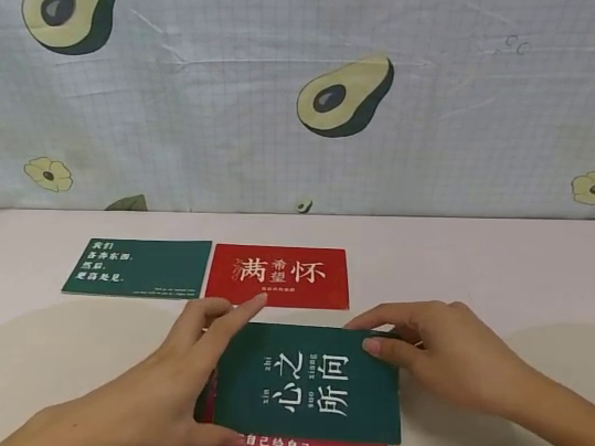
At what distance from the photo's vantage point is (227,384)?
0.417m

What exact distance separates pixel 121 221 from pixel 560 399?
464 millimetres

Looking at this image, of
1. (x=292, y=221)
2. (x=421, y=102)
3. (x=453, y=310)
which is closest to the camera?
(x=453, y=310)

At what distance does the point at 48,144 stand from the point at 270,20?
27.8 centimetres

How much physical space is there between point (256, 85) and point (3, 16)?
0.239m

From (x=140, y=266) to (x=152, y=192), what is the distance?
105mm

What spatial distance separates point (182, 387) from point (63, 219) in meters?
0.353

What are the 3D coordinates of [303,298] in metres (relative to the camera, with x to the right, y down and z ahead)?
(0.005, 0.082, 0.523)

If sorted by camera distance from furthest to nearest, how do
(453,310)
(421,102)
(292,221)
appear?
(292,221) > (421,102) > (453,310)

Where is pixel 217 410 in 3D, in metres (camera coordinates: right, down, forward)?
(-0.063, 0.162, 0.412)

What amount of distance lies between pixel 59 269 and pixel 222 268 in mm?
172

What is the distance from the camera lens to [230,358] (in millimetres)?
425

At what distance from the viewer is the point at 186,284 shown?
52.7 centimetres

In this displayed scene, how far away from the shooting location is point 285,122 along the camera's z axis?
0.554 m

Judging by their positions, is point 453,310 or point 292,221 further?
point 292,221

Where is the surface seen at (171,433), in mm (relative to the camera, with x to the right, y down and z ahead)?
(-82, 151, 338)

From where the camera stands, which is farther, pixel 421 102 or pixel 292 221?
pixel 292 221

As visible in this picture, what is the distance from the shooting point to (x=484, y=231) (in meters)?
0.642

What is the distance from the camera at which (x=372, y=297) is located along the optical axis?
535 millimetres

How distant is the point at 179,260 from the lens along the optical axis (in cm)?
55.5

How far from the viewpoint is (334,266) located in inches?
22.03

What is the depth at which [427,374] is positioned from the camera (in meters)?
0.376
